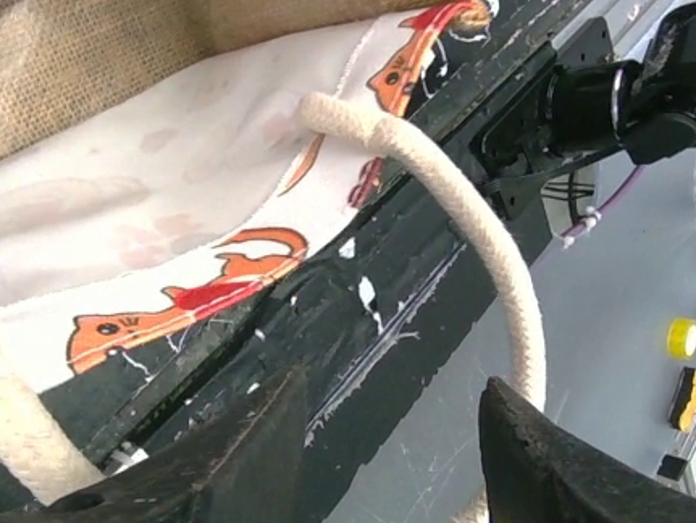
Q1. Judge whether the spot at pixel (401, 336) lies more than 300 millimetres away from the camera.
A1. Yes.

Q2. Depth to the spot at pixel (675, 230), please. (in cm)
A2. 66.3 centimetres.

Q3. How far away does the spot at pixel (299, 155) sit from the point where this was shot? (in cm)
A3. 17.7 centimetres.

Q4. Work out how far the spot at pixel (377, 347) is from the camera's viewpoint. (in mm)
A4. 378 millimetres.

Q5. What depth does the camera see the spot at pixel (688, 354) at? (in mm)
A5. 678 millimetres.

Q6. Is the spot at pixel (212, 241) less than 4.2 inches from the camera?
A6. No.

